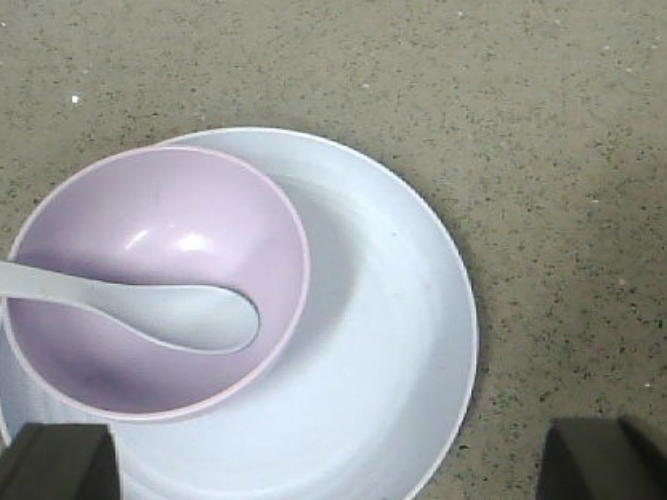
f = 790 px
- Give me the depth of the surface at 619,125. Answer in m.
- About 0.467 m from the camera.
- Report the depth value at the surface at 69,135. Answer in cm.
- It's 46.2 cm away.
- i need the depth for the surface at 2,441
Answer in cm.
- Estimated at 37.4 cm.
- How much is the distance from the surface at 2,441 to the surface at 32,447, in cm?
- About 30.8 cm apart.
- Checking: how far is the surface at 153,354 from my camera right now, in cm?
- Looks like 37.8 cm.
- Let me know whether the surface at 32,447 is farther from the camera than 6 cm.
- yes
